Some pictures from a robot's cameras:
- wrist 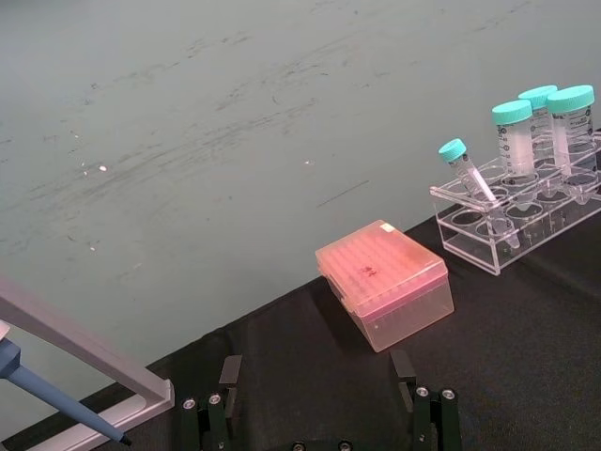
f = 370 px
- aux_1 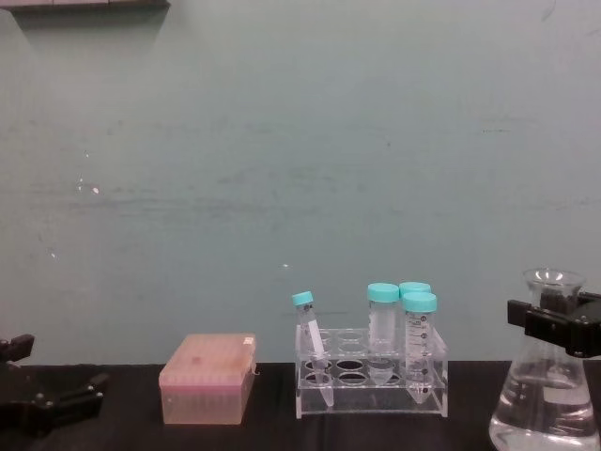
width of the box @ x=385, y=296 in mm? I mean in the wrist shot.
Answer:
90
